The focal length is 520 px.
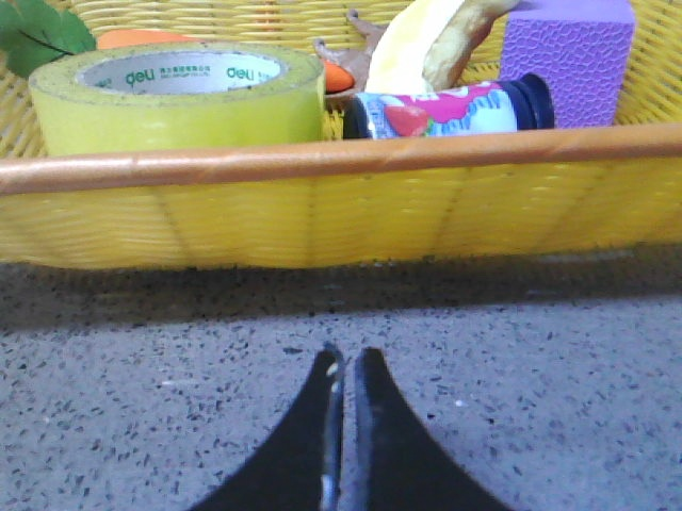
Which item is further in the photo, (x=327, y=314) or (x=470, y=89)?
(x=470, y=89)

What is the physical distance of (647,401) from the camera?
163 mm

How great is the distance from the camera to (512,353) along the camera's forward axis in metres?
0.177

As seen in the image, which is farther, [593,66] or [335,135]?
[335,135]

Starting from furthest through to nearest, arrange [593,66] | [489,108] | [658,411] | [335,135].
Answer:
1. [335,135]
2. [593,66]
3. [489,108]
4. [658,411]

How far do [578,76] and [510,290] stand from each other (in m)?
0.135

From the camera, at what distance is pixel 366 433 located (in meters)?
0.080

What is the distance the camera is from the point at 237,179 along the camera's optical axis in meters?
0.138

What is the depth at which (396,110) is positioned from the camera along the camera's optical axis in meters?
0.205

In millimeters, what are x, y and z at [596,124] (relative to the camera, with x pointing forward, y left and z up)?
(279, -133, 64)

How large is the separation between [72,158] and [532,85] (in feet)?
0.571

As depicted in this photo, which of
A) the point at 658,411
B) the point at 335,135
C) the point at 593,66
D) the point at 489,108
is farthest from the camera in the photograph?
the point at 335,135

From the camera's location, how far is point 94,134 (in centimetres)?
17.0

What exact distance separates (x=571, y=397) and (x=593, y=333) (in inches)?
1.27

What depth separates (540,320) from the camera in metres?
0.190

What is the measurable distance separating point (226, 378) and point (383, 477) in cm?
10.7

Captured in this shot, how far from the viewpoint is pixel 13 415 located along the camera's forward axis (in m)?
0.153

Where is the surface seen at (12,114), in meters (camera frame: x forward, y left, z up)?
(0.257, 0.163, 0.064)

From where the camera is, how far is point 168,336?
0.179 metres

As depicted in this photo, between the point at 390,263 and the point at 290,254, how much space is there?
4.6 cm

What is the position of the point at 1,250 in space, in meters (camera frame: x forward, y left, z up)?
(0.171, 0.112, -0.002)

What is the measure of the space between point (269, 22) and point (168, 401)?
0.295m

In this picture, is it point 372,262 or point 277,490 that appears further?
point 372,262
